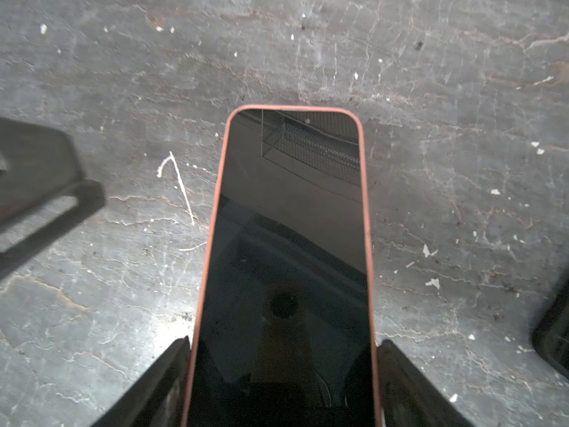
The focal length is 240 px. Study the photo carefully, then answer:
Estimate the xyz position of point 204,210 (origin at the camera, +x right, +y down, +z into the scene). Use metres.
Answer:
(-0.072, -0.002, 0.215)

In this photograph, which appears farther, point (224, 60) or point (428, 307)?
point (224, 60)

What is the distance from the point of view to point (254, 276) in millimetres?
99

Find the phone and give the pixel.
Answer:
(288, 240)

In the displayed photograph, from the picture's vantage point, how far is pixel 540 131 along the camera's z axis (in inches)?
8.23

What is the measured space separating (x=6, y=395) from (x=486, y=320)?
40.7 cm

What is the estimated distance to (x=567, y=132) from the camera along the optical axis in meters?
0.208

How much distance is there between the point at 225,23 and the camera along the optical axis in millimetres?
242

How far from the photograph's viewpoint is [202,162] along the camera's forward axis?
22.2cm

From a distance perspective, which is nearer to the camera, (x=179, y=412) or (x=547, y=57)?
(x=179, y=412)

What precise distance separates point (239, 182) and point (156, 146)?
157mm

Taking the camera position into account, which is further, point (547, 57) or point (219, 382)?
point (547, 57)

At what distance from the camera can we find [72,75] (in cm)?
24.4

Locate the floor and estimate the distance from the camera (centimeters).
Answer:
[473, 110], 21.5 centimeters

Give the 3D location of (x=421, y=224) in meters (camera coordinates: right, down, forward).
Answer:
(0.116, 0.009, 0.204)

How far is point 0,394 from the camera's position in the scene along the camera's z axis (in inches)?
8.04

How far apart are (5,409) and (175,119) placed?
278 millimetres

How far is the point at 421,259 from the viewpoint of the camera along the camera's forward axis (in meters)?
0.200

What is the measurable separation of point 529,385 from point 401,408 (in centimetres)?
20.0
